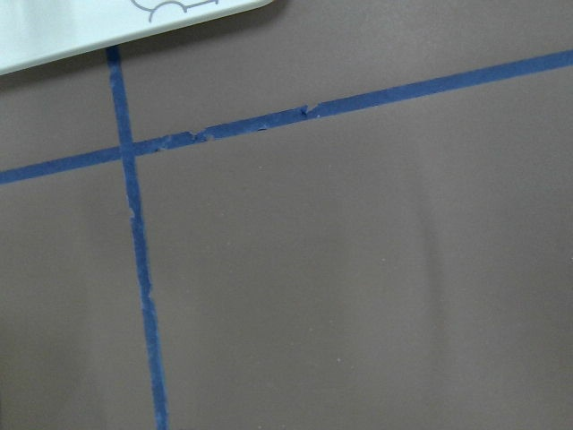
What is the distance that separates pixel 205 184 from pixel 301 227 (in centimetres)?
7.3

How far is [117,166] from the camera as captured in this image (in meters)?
0.298

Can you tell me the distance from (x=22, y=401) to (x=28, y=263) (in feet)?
0.328

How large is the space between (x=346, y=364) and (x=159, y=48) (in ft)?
0.836

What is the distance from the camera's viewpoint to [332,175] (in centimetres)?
27.8

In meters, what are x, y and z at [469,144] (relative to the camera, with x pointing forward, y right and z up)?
(0.267, 0.117, 0.045)

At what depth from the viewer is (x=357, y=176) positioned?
275mm

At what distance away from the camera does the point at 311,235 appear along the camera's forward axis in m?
0.278

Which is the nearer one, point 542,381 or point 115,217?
point 542,381

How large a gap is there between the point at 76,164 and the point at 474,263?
284 millimetres

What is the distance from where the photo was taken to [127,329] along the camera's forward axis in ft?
0.955

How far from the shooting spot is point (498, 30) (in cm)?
26.8

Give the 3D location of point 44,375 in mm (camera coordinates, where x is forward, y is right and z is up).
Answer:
(298, -175, -117)

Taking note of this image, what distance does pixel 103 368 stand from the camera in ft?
0.958

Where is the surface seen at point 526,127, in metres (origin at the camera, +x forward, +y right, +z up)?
(0.263, 0.152, 0.055)

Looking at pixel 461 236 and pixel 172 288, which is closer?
pixel 461 236

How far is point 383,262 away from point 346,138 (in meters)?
0.086

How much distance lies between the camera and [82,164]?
0.988ft

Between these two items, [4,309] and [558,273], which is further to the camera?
[4,309]

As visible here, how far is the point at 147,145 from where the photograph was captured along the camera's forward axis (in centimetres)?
29.6

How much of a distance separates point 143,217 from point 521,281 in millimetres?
254
